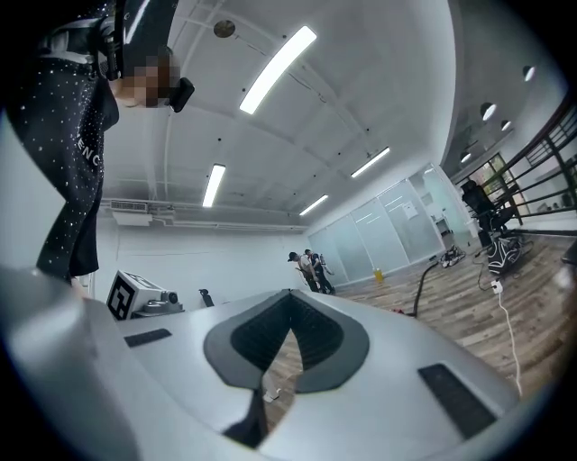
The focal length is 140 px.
The camera sees point x=400, y=266 at a depth of 351 cm.
Checking point x=395, y=222 against point x=177, y=156, the one with less depth is point x=177, y=156.
The estimated depth of point x=402, y=160 from the camera is 341 cm.
Measured from the camera, point x=268, y=211 is 448 cm away.
The camera sees point x=409, y=261 at a depth of 332 cm.
